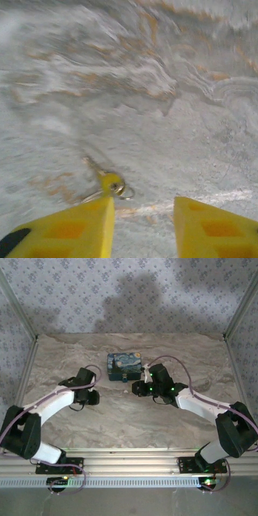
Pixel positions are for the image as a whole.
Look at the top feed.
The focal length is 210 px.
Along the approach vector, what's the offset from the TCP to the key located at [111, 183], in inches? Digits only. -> 1.6
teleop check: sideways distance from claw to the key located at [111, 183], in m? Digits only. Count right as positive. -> -0.021
